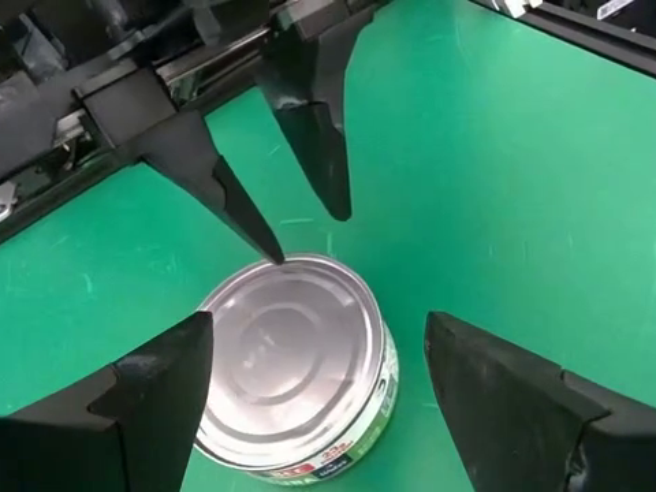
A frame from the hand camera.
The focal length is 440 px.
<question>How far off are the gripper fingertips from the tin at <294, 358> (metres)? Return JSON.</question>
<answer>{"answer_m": 0.053}</answer>
